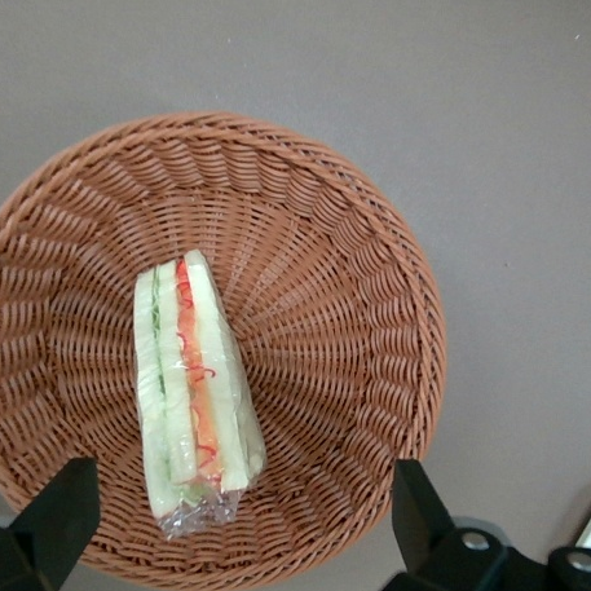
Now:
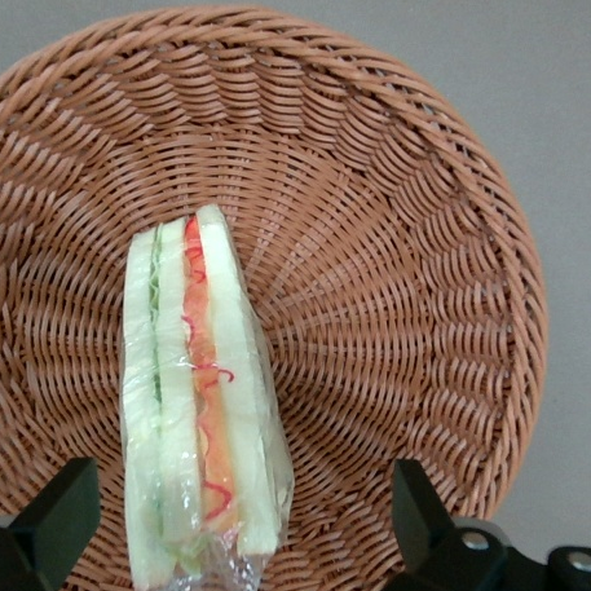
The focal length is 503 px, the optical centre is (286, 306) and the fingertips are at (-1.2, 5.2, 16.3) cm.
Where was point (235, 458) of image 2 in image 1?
[217, 427]
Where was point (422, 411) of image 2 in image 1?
[365, 398]
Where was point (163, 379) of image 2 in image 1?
[165, 377]
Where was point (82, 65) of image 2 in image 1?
[98, 157]
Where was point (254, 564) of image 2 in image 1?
[232, 496]
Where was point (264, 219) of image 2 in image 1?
[235, 257]
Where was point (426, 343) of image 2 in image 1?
[365, 345]
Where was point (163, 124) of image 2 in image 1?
[156, 190]
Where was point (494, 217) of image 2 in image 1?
[399, 251]
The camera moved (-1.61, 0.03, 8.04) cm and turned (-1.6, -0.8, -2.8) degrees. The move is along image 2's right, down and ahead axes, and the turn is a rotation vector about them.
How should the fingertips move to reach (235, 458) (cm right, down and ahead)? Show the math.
In image 1: (217, 427)
Lens distortion: small
Corrected for the turn = (217, 427) rotated by (1.6, 0.8, 2.8) degrees = (219, 409)
Disparity in y = 409 - 458 = -49 px
Pixels from centre = 409 - 306 = 103 px
Depth = (focal length * move down - pixels from centre * move ahead) / disparity = (503 * 0.03 - 103 * 8.04) / (-49) = (15.09 - 828.12) / (-49) = -813.03 / (-49) = 16.6 cm
Right of the camera = (x - centre x) * depth / focal length = (235 - 286) * 16.6 / 503 = -1.7 cm
Down from the camera = (y - centre y) * depth / focal length = (458 - 306) * 16.6 / 503 = 5.0 cm
Offset = (right, down, depth) - fingertips = (-1.7, 5.0, 16.6) - (-1.2, 5.2, 16.3) = (-0.5, -0.2, 0.3) cm
Would closing now pinch that exact spot? yes
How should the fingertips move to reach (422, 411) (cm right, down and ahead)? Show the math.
In image 1: (365, 398)
Lens distortion: small
Corrected for the turn = (365, 398) rotated by (1.6, 0.8, 2.8) degrees = (368, 388)
Disparity in x = 368 - 422 = -54 px
Pixels from centre = 368 - 286 = 82 px
Depth = (focal length * move right - pixels from centre * move ahead) / disparity = (503 * (-1.61) - 82 * 8.04) / (-54) = (-809.83 - 659.28) / (-54) = -1469.11 / (-54) = 27.2 cm
Right of the camera = (x - centre x) * depth / focal length = (422 - 286) * 27.2 / 503 = 7.4 cm
Down from the camera = (y - centre y) * depth / focal length = (411 - 306) * 27.2 / 503 = 5.7 cm
Offset = (right, down, depth) - fingertips = (7.4, 5.7, 27.2) - (-1.2, 5.2, 16.3) = (8.6, 0.5, 10.9) cm
Would closing now pinch that exact spot? no
